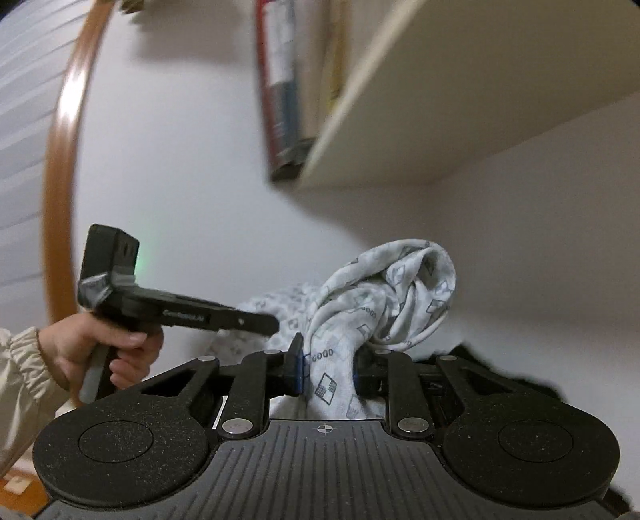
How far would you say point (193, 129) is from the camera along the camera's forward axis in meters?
0.371

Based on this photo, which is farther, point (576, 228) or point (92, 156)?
point (92, 156)

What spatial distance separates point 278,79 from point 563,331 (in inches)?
19.00

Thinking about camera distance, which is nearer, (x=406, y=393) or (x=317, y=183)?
(x=406, y=393)

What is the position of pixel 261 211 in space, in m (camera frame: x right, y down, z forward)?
(-0.085, -0.083, 0.395)

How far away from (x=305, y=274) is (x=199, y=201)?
7.00 inches

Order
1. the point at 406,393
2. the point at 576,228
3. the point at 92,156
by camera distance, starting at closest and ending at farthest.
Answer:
1. the point at 406,393
2. the point at 576,228
3. the point at 92,156

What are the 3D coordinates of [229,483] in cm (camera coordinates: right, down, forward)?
(-1.6, 3.6, 4.0)

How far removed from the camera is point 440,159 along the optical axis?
0.356 m

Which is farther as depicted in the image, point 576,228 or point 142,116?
point 142,116

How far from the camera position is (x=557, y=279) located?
298mm

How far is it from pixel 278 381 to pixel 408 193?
0.435 meters

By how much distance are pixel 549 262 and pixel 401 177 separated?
9.65 inches

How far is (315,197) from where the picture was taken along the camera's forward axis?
0.412 m

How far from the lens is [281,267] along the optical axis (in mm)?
401

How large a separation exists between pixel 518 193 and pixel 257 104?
1.312ft

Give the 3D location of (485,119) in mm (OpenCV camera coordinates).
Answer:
(158, -150, 234)

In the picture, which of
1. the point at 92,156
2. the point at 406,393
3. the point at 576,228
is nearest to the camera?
the point at 406,393

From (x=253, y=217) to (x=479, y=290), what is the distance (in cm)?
35.1

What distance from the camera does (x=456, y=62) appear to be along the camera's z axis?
0.141m

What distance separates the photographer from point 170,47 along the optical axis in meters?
0.357

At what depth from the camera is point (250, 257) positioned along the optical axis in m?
0.391

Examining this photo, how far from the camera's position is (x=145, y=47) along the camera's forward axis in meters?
0.345
